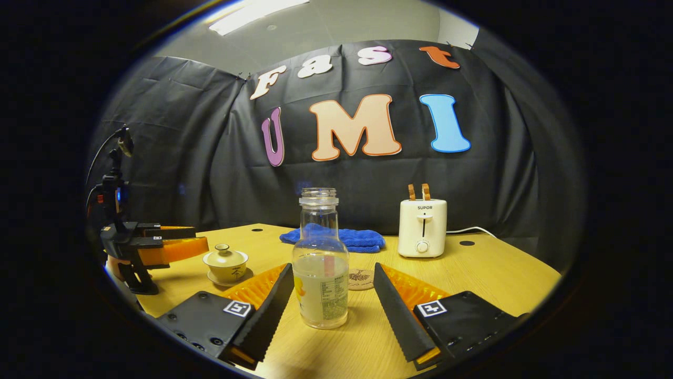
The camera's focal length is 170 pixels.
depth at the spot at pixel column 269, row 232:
66.1 cm.
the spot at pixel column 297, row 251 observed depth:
14.9 cm.
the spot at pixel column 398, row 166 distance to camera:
58.9 cm.
